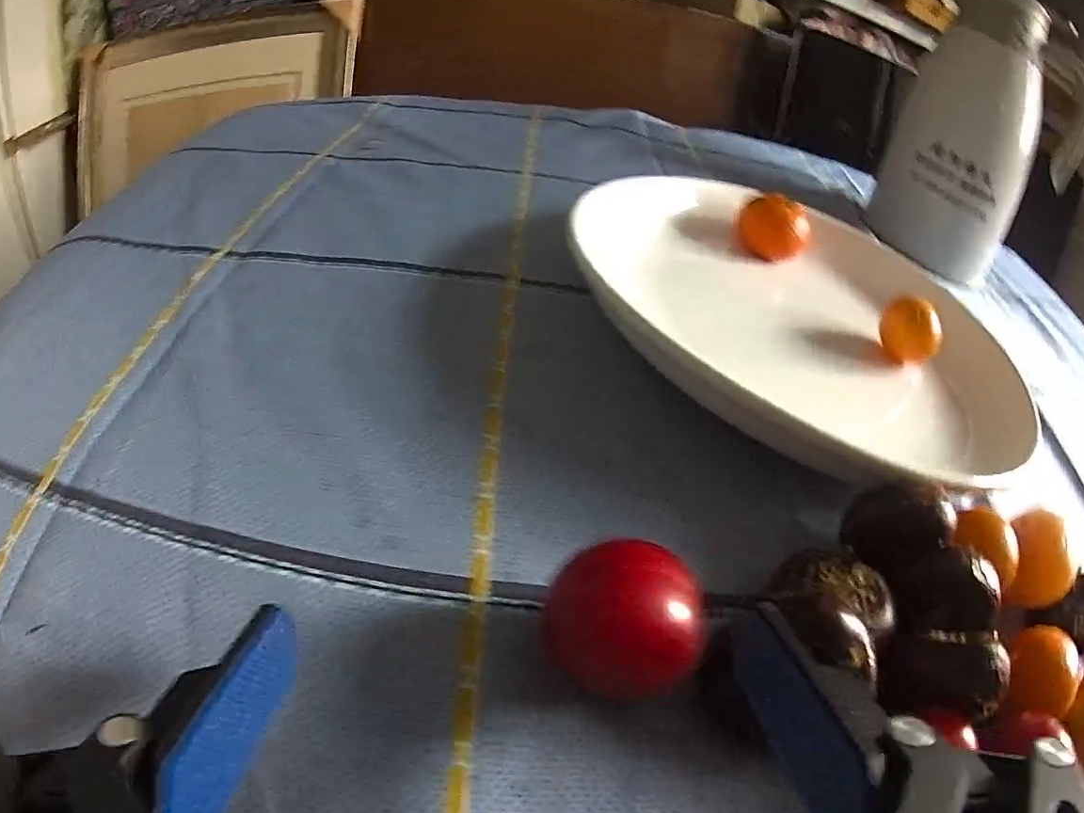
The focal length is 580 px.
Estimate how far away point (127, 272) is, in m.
0.251
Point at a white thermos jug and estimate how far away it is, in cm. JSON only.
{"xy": [960, 148], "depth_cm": 32.5}
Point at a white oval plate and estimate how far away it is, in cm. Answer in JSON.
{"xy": [711, 326], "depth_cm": 25.5}
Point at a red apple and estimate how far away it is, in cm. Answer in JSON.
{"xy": [625, 620], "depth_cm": 12.0}
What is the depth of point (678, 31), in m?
0.897
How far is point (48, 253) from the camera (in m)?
0.258
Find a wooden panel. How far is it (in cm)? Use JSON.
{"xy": [211, 90], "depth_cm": 88.1}
